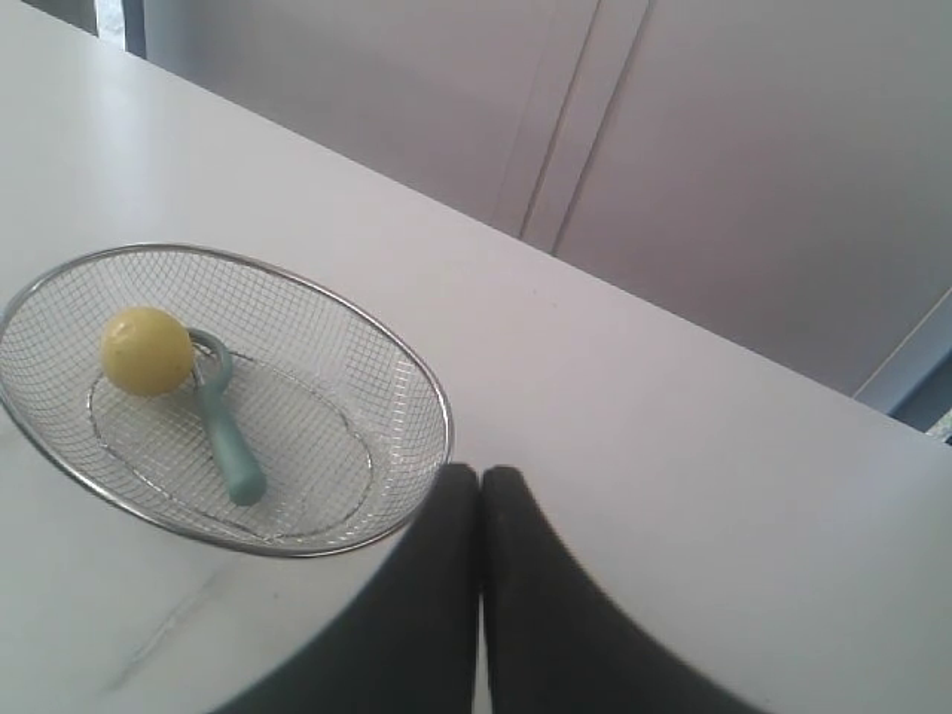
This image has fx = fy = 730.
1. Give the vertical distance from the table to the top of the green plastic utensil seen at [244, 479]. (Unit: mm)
27
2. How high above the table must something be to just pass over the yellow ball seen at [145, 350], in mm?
68
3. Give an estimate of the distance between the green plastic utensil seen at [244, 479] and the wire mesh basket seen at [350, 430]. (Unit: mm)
93
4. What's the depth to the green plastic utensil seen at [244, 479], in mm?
472
